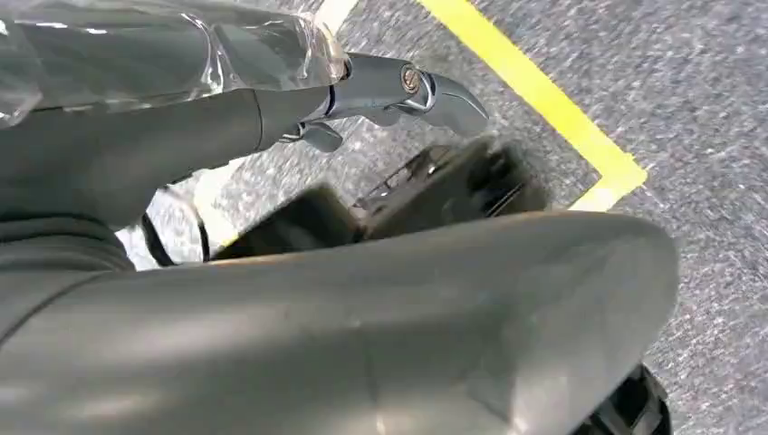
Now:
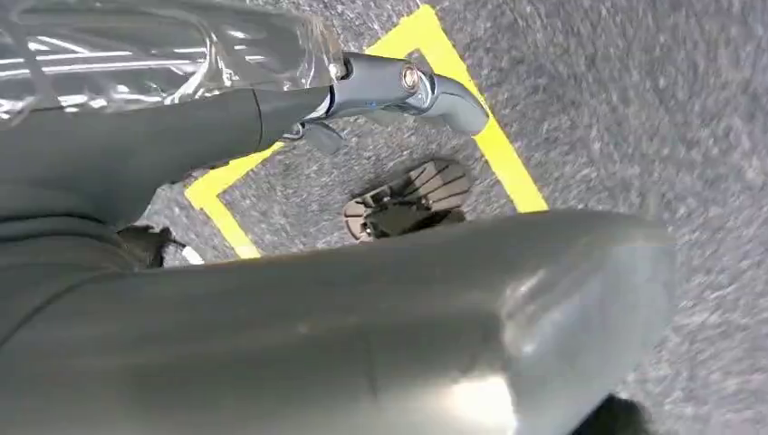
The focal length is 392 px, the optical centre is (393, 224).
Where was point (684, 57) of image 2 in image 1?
out of view
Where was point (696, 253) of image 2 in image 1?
[738, 170]
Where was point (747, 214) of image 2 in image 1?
out of view
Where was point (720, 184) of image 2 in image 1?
[750, 86]
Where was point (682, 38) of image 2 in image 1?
out of view
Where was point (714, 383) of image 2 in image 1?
out of view
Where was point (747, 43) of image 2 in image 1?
out of view
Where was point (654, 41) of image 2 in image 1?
out of view
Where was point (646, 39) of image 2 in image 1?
out of view
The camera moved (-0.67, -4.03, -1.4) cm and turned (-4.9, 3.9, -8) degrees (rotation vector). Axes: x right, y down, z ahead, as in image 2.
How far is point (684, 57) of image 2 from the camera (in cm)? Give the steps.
Same point in image 1: out of view, so can't triangulate
Depth by eye ~ 20.3 cm
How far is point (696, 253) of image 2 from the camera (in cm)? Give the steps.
Same point in image 1: (738, 170)
Lens distortion: small
Corrected for the turn = (738, 170) rotated by (4.9, -3.9, 8) degrees = (703, 184)
Parallax in y = 184 - 253 = -69 px
Pixels from centre = 184 - 224 = -40 px
Depth = (focal length * move down - pixels from centre * move ahead) / parallax = (392 * (-4.03) - (-40) * (-1.4)) / (-69) = (-1579.76 - 56) / (-69) = -1635.76 / (-69) = 23.7 cm
